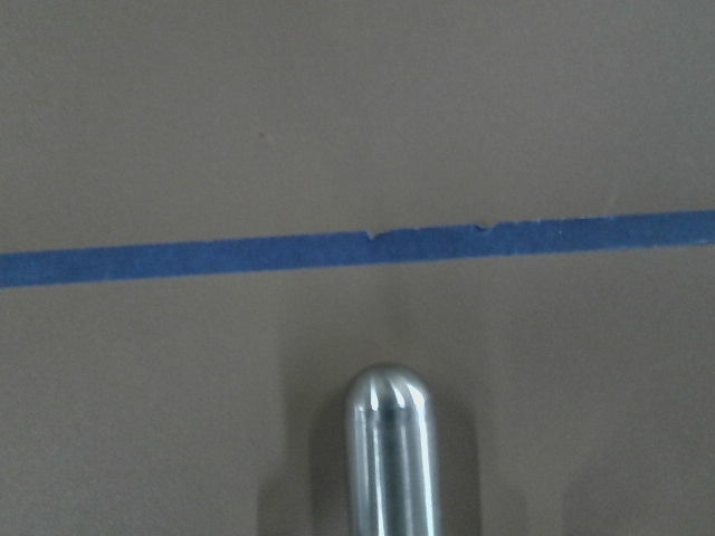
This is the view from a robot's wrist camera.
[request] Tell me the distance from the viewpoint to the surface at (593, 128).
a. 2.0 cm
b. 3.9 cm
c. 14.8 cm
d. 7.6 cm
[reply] c. 14.8 cm
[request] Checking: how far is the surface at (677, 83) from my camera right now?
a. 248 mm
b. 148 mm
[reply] b. 148 mm
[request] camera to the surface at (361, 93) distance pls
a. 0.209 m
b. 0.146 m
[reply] b. 0.146 m
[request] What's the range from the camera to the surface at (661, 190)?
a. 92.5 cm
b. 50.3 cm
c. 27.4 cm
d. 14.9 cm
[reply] d. 14.9 cm
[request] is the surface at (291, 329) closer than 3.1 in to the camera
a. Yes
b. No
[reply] b. No
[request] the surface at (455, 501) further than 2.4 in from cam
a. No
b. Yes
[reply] b. Yes
